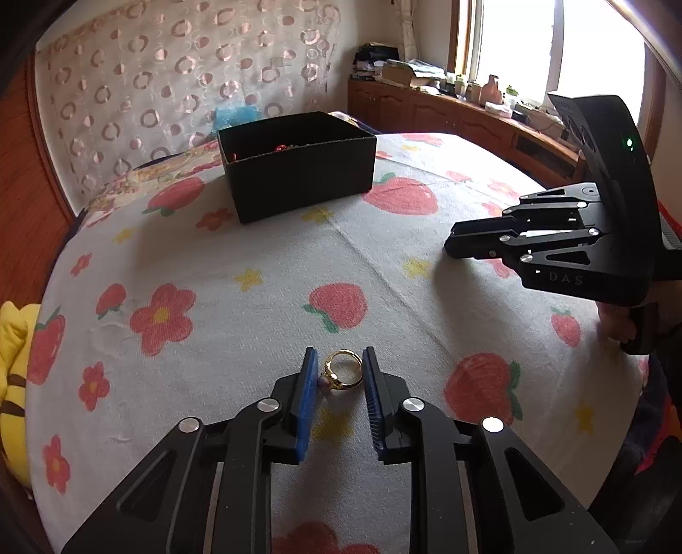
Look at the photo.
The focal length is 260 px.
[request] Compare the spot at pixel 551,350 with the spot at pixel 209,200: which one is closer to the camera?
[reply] spot at pixel 551,350
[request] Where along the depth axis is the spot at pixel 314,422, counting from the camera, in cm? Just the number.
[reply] 11.2
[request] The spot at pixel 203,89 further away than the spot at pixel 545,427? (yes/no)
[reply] Yes.
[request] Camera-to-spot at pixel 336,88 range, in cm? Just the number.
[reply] 174.3
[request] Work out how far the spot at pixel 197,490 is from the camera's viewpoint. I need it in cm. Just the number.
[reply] 4.5
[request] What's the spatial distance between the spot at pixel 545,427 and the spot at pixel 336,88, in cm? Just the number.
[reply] 243.1
